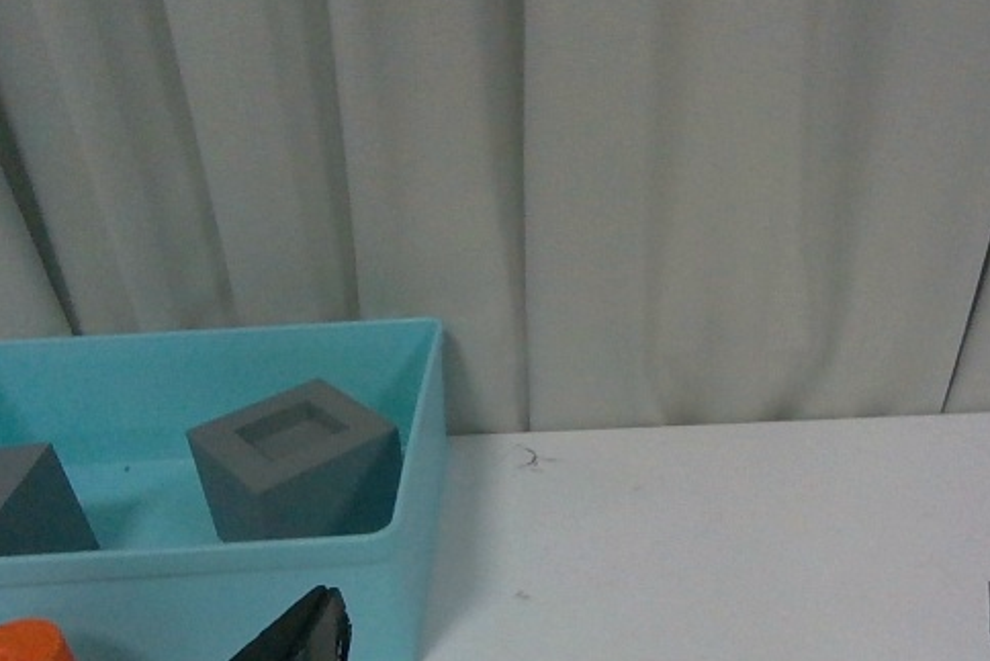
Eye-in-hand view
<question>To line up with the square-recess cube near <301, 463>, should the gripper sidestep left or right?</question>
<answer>left</answer>
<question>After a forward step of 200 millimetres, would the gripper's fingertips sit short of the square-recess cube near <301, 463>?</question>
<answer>Yes.</answer>
